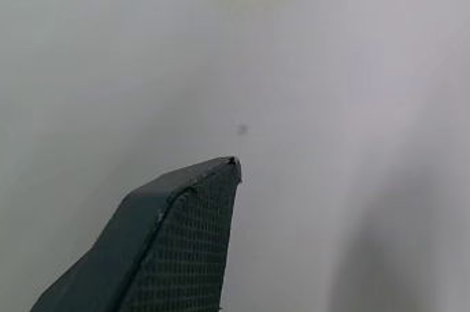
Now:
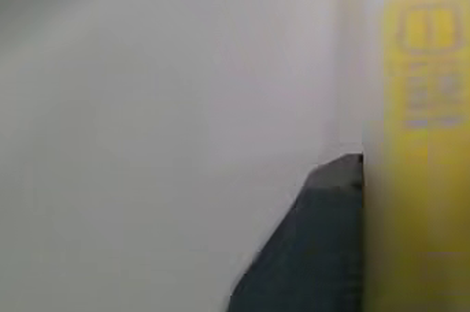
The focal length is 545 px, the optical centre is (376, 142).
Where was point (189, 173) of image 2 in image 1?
out of view
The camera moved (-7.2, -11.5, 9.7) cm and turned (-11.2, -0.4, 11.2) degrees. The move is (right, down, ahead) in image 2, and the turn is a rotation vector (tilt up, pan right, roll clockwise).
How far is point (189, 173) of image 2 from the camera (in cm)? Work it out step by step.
Match in image 1: out of view, so can't triangulate
Estimated depth ≈ 10.9 cm
